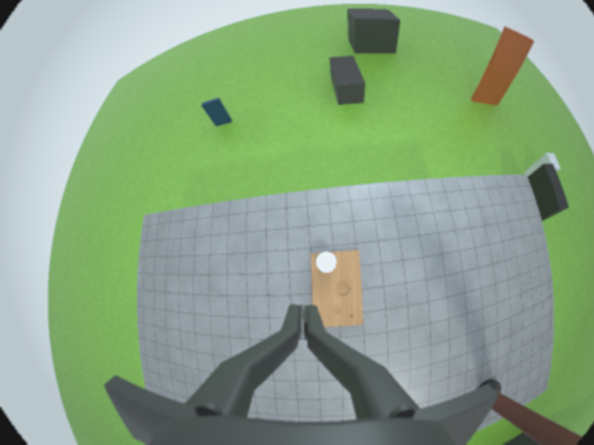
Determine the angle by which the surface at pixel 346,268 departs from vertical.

90°

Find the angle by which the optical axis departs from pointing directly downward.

20°

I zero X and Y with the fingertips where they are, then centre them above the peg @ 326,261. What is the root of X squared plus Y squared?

6.7 centimetres

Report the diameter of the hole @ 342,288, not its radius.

3.1 centimetres

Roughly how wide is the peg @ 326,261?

3.9 centimetres

